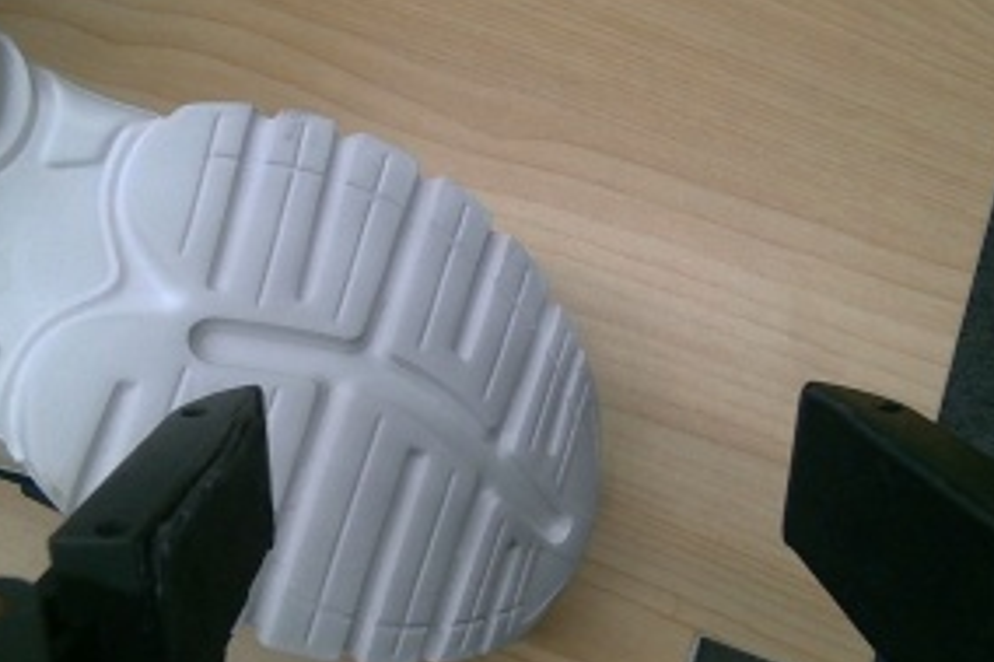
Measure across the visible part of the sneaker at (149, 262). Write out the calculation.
Physical size: about 7.6 cm
Edge pixels: (43, 488), (226, 101)
Size in pixels = sqrt((226 - 43)^2 + (488 - 101)^2) = 428 px
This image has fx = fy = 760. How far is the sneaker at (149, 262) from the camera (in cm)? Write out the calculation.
Depth = focal length * physical size / size in pixels = 760 * 7.6 / 428 = 13.5 cm
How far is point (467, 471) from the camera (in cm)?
15.5
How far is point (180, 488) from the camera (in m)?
0.074
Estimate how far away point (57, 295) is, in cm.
13.5
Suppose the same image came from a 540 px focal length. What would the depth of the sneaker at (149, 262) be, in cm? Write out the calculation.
Depth = focal length * physical size / size in pixels = 540 * 7.6 / 428 = 9.6 cm
